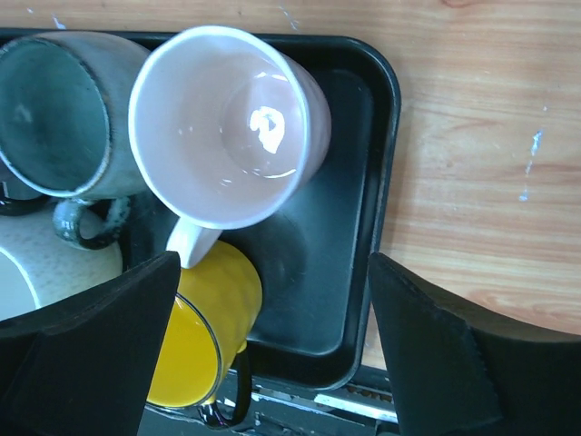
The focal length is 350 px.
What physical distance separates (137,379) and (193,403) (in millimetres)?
114

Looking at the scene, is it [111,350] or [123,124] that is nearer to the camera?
[111,350]

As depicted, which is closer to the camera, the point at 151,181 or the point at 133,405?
the point at 133,405

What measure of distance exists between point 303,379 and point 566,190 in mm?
213

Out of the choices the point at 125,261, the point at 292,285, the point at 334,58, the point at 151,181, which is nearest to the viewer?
the point at 151,181

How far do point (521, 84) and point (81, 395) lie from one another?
24.3cm

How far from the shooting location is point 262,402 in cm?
30.6

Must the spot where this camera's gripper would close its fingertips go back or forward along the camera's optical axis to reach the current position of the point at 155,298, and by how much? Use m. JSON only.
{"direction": "back", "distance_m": 0.025}

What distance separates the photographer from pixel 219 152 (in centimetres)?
22.7

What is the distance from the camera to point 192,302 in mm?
190

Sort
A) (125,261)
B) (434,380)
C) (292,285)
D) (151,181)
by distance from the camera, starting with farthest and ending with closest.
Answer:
(125,261) → (292,285) → (151,181) → (434,380)

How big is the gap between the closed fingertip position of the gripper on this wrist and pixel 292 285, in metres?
0.123

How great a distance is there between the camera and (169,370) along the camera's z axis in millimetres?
215

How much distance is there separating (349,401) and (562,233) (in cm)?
19.7

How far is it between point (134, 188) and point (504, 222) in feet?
0.748

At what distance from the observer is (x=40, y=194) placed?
0.246m

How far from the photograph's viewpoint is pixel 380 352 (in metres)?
0.265

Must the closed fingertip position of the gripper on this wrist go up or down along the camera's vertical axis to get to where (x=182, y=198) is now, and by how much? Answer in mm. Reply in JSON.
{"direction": "up", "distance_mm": 28}

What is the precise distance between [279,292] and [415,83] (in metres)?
0.173

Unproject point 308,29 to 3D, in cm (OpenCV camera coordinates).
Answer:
(1.3, -11.5, 21.7)

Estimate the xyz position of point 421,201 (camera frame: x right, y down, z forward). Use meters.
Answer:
(0.087, -0.009, 0.228)

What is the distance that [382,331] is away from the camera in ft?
0.428

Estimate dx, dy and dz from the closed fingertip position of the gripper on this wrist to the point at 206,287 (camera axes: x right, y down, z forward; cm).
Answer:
(-4.1, 2.2, 5.6)

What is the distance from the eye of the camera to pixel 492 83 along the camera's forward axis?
0.200 meters

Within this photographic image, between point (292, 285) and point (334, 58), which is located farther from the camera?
point (292, 285)

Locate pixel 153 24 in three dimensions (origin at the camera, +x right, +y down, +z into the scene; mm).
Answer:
(-92, -131, 240)

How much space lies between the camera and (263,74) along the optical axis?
221mm
